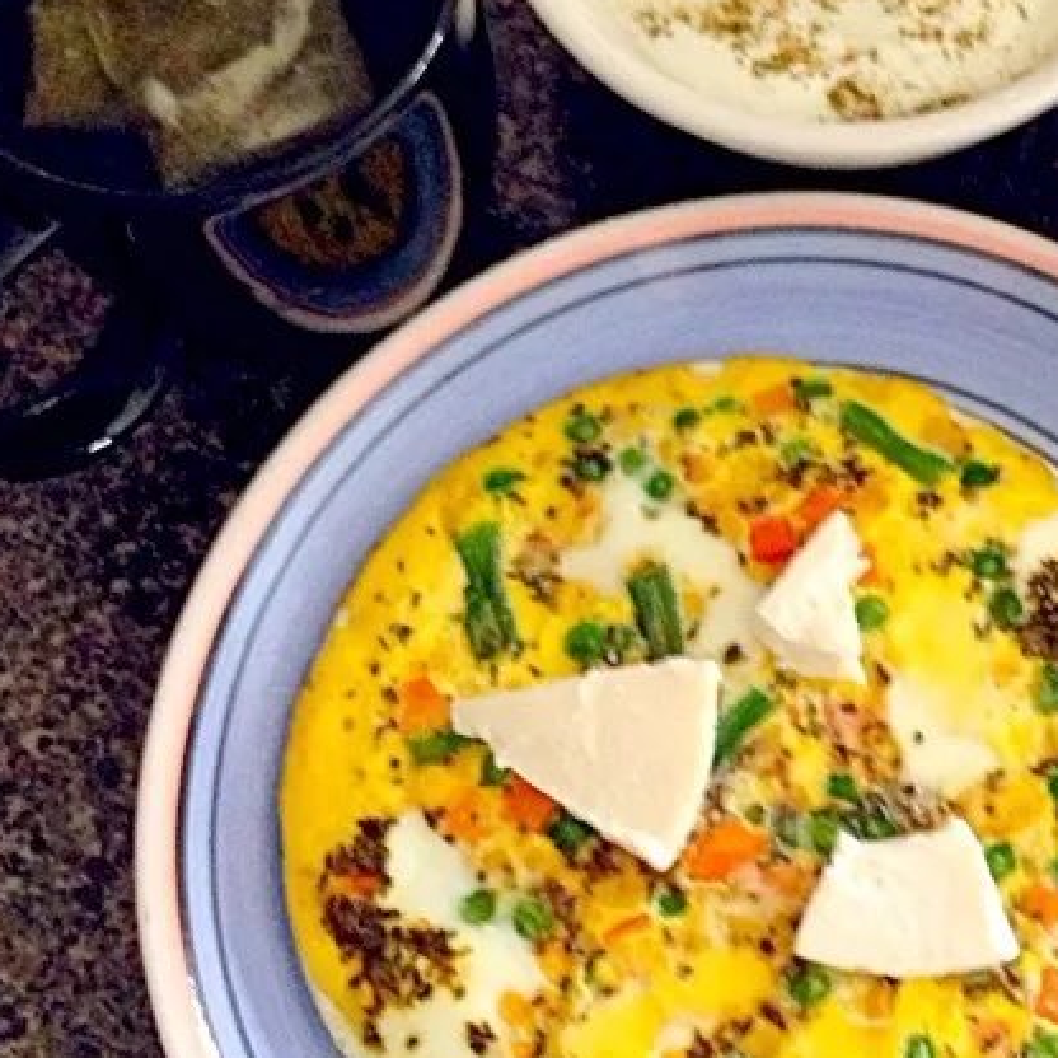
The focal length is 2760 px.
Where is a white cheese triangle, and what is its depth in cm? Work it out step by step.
Pixel: (611, 746)
Endpoints: (451, 708), (710, 771)
Apparent span = √((710 - 451)² + (771 - 708)²) = 267 px
True span ≈ 5.1 cm
Depth = focal length × true span / apparent span = 2760 × 5.1 / 267 = 52.7 cm
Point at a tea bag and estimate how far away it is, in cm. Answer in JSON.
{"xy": [181, 1], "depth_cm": 51.2}
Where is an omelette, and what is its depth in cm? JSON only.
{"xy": [738, 817], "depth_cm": 53.3}
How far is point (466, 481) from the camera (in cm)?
55.6
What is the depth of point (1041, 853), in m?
0.53
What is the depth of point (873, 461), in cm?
55.7
